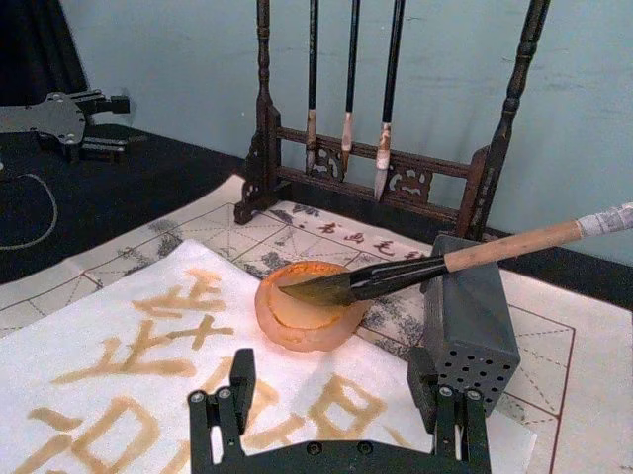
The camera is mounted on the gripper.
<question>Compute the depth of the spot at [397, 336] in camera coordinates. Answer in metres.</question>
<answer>0.31 metres</answer>
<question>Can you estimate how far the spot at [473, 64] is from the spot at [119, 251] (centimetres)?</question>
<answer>43 centimetres</answer>
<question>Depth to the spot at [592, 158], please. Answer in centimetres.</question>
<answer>39 centimetres</answer>
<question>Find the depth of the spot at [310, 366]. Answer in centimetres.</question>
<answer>29 centimetres</answer>
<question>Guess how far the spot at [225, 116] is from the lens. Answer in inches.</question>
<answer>26 inches</answer>
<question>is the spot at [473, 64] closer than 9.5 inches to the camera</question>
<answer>Nope</answer>
